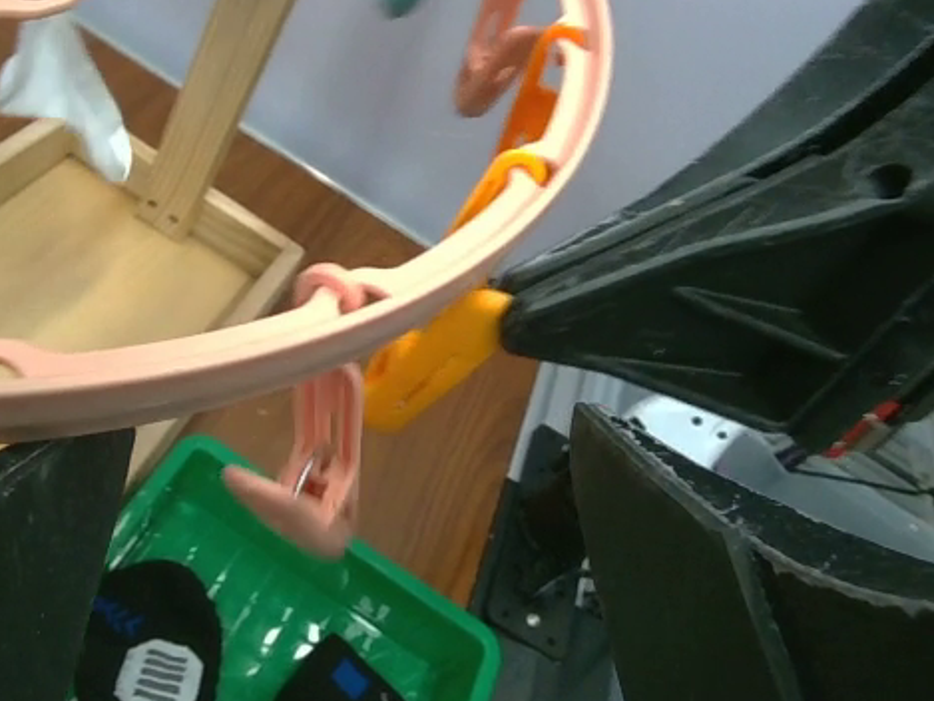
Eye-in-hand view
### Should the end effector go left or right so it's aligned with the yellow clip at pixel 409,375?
right

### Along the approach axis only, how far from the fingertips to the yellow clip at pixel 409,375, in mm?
24

